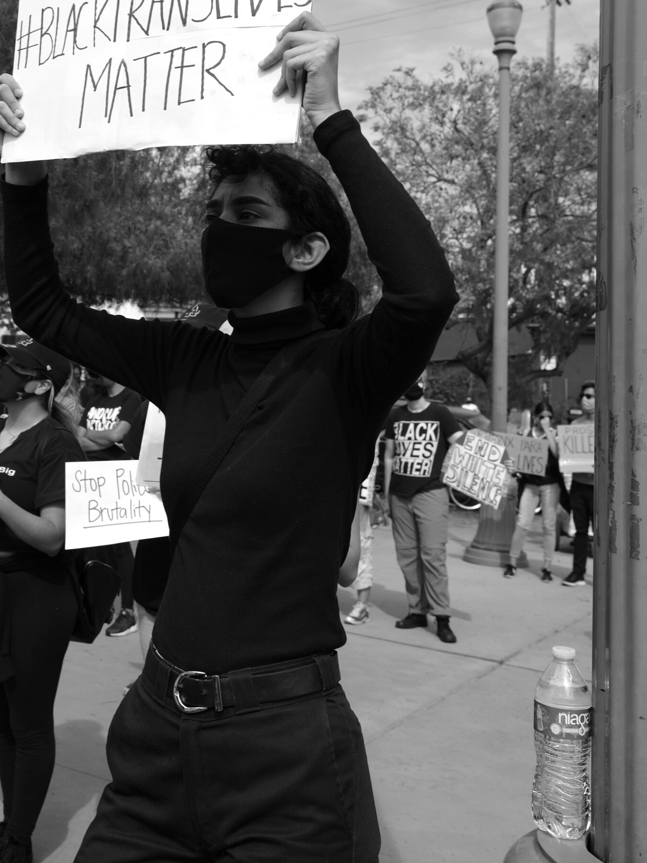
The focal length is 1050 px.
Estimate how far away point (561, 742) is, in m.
2.000
